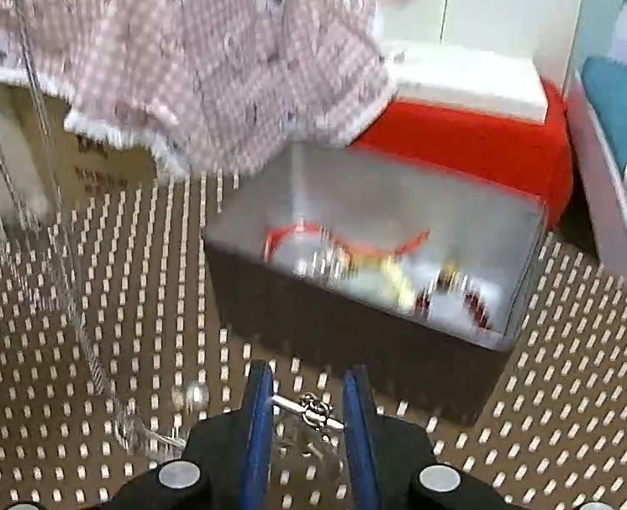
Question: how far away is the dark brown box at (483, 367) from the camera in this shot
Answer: It's 19.6 centimeters away.

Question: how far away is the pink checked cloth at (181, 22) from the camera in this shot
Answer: It's 74.8 centimeters away.

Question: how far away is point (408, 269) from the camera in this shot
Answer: It's 29.8 centimeters away.

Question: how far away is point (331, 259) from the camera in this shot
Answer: It's 29.2 centimeters away.

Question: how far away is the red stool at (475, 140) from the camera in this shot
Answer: It's 115.6 centimeters away.

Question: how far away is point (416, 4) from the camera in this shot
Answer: It's 129.8 centimeters away.

